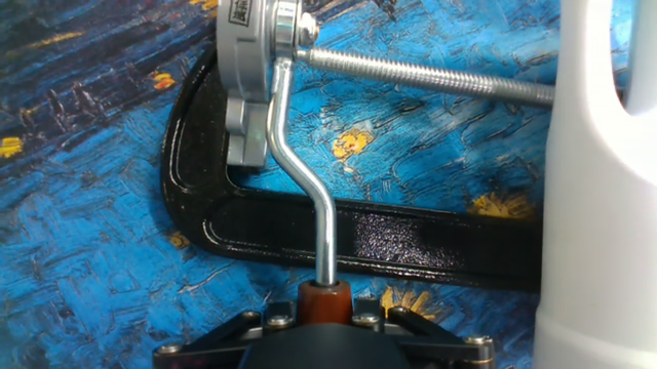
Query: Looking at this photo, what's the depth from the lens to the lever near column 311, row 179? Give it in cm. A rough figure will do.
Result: 18 cm.
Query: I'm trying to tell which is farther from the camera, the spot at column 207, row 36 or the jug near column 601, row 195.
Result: The spot at column 207, row 36.
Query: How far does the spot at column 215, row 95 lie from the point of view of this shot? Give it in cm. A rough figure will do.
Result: 28 cm.
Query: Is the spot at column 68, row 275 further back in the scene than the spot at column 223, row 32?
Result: Yes.
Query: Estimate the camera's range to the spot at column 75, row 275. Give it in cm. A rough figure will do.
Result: 28 cm.
